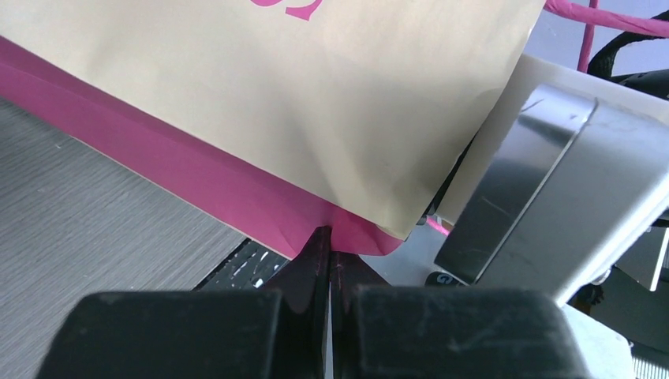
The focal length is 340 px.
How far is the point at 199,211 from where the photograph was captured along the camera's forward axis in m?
0.33

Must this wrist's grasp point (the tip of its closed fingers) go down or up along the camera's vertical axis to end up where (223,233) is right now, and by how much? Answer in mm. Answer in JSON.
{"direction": "down", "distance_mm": 26}

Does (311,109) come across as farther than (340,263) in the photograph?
Yes

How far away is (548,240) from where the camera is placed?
0.202 feet

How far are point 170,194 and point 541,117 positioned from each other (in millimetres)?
308

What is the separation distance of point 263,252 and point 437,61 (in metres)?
0.34

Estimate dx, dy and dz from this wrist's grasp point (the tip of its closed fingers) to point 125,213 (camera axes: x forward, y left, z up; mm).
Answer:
(133, 172, 0)

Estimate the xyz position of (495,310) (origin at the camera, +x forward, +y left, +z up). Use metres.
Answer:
(0.032, -0.015, -0.011)

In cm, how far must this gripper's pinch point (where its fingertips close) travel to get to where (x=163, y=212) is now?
21.8

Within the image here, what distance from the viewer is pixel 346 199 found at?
0.12m

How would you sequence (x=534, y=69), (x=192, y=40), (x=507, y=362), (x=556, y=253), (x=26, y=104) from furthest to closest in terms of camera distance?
(x=26, y=104)
(x=192, y=40)
(x=534, y=69)
(x=556, y=253)
(x=507, y=362)

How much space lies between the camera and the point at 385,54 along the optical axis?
0.357 feet

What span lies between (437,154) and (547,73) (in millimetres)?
38

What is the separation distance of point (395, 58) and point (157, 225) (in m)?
0.28

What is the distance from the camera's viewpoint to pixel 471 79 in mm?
102

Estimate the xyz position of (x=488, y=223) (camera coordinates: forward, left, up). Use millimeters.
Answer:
(67, -30, -6)

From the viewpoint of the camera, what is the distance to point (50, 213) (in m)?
0.24

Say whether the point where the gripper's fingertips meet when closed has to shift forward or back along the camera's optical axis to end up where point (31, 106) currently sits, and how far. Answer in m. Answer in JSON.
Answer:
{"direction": "forward", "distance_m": 0.064}

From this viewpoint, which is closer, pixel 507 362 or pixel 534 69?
pixel 507 362

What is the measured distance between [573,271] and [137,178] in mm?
307

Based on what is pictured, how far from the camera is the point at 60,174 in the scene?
0.24 meters

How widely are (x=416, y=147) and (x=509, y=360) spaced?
0.294 feet

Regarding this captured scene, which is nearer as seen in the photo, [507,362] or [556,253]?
[507,362]

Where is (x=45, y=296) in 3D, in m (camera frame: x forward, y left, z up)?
(0.251, 0.215, -0.078)

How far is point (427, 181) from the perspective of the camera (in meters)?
0.12

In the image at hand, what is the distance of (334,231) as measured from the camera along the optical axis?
0.14 metres

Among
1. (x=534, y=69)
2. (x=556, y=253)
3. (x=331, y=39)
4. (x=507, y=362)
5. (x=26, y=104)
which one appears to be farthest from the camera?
(x=26, y=104)
